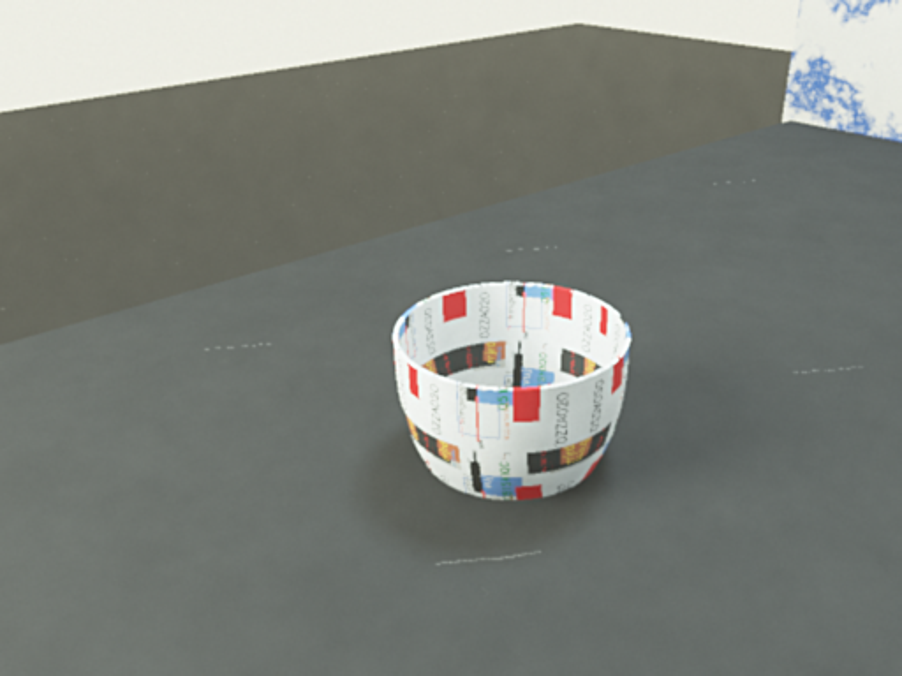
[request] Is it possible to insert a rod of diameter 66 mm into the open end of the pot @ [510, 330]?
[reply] Yep
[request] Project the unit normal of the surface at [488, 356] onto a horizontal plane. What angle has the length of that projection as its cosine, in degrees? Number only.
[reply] 11
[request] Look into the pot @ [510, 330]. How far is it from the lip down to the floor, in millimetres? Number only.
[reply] 68
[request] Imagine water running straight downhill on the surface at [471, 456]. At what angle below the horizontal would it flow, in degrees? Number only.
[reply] 80
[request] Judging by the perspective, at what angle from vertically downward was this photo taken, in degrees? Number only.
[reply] 63
